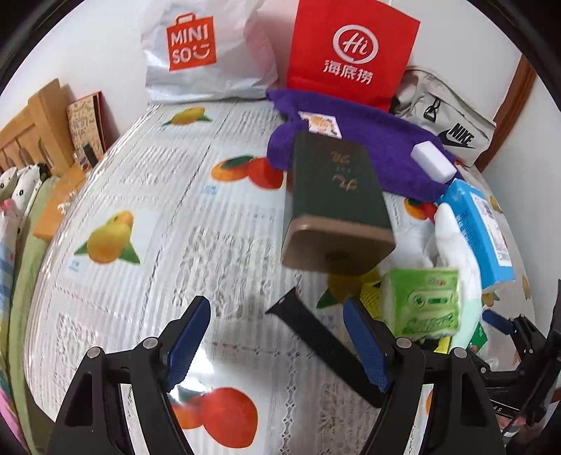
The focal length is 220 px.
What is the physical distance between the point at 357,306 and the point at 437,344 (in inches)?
4.70

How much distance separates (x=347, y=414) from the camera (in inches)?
4.83

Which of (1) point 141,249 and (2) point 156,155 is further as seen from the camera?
(2) point 156,155

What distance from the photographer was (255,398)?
0.125m

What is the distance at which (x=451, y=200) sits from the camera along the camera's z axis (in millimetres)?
228

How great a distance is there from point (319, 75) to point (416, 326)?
42.7 cm

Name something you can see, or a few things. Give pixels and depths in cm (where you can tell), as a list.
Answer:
- red paper bag [351, 53]
- white sponge [435, 163]: 27.2 cm
- green tissue pack [424, 301]: 12.0 cm
- dark green box [333, 189]: 15.0 cm
- white Miniso bag [203, 53]
- black strap [316, 336]: 15.4 cm

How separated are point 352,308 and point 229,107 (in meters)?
0.362

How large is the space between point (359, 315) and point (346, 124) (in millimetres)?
350

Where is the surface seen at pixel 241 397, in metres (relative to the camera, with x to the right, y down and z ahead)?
(-0.025, 0.111, 0.124)

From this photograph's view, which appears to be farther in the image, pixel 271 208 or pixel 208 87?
pixel 208 87

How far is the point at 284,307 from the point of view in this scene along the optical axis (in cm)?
16.4

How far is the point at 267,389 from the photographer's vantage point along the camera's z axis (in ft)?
0.425

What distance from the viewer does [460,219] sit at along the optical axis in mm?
213

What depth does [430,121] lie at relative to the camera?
33.1 cm

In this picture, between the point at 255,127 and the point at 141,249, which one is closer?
the point at 141,249

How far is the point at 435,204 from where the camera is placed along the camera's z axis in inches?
10.33

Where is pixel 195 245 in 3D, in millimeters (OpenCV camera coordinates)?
(-71, 2, 180)
